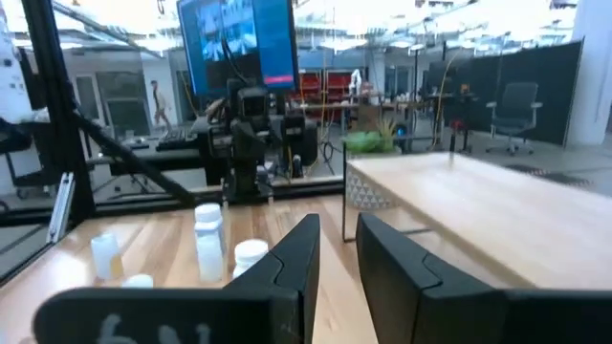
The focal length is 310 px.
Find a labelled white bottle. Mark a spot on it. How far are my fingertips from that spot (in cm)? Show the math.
Where the fingertips would meet: at (338, 226), depth ≈ 10.9 cm
Labelled white bottle: at (207, 243), depth ≈ 45.4 cm
Ahead = object depth − fingertip depth = 45.4 − 10.9 = 34.5 cm
Right of the fingertips ≈ -15.9 cm
Down from the fingertips ≈ 8.4 cm
Straight-line distance = √(ahead² + right² + down²) = √(34.5² + (-15.9)² + 8.4²) = 38.9 cm
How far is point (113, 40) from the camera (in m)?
3.871
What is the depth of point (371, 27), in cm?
448.9
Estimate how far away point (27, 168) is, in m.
3.016
